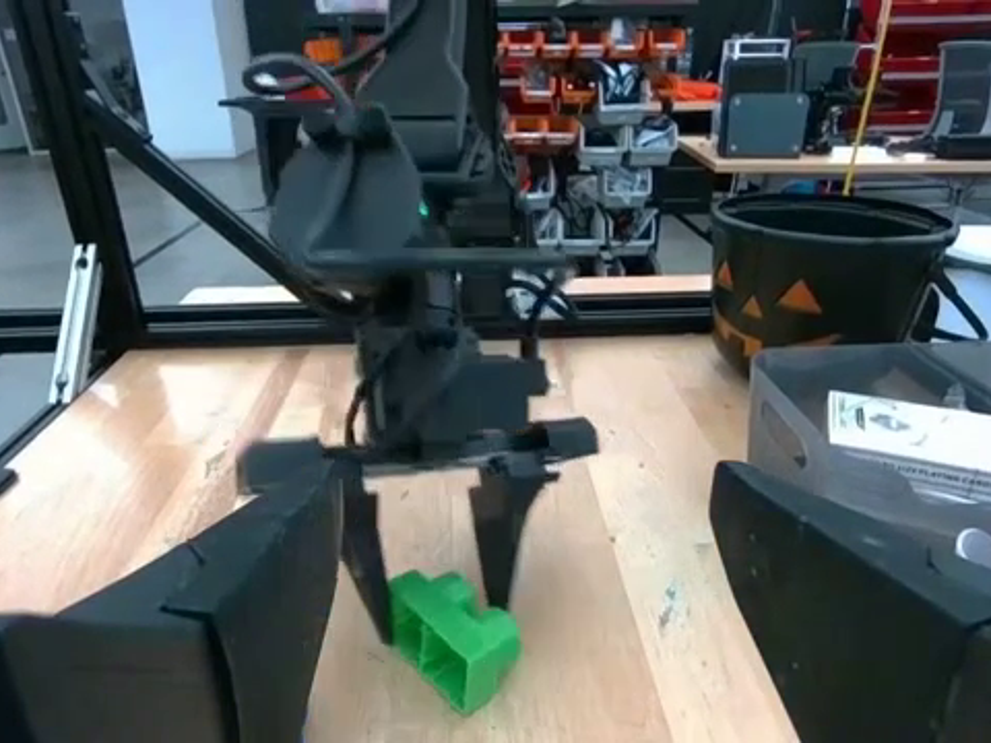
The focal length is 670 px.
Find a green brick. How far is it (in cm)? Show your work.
Pixel: (459, 642)
Opposite edges: (398, 578), (500, 680)
Size in the image = √((500 − 398)² + (680 − 578)²) = 144 px
Actual size ≈ 6.5 cm
Distance = focal length × actual size / size in the image = 670 × 6.5 / 144 = 30.2 cm
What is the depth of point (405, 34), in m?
0.340
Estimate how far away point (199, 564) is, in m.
0.070
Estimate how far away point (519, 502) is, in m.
0.310
